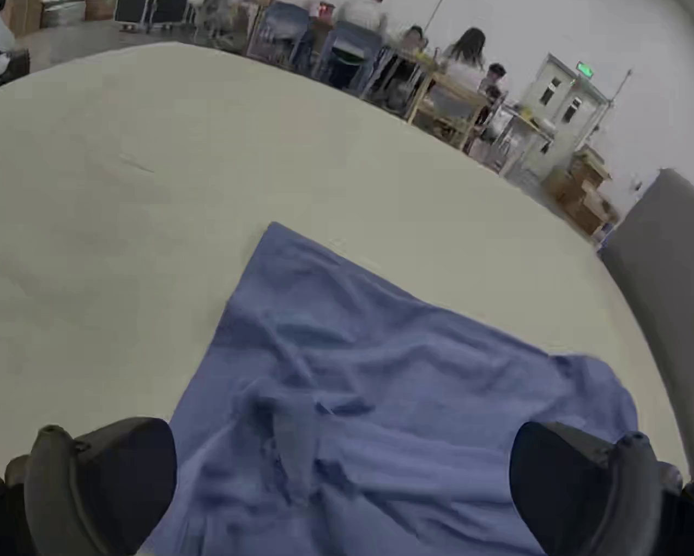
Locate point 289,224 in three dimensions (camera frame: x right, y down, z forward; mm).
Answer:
(-71, -67, 378)

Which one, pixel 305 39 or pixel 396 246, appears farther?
pixel 305 39

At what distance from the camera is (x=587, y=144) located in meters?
4.490

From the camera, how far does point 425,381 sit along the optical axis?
0.289 metres

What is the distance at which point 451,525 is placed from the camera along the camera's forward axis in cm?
19.9

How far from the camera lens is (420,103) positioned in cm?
240.9

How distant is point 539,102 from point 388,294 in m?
6.222

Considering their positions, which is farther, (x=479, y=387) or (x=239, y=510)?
(x=479, y=387)

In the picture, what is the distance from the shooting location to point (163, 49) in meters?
0.792

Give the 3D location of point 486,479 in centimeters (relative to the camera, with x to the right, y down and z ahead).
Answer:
(13.4, 19.5, 23.9)

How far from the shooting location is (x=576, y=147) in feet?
15.254

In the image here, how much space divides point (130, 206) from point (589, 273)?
115.0 cm

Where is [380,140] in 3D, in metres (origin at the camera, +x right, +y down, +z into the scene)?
(0.086, -0.356, 0.749)

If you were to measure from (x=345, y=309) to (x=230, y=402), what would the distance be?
0.482ft

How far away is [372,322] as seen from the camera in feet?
1.032

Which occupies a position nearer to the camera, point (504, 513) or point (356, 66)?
point (504, 513)

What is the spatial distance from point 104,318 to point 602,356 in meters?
0.802

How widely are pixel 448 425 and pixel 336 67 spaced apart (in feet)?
11.418

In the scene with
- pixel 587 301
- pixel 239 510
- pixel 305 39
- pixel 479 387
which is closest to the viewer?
pixel 239 510

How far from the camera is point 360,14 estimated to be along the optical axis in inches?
81.46

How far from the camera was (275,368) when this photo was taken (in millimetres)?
246

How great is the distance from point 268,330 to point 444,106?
2700 millimetres

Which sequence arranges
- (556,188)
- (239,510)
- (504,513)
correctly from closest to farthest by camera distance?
(239,510) < (504,513) < (556,188)
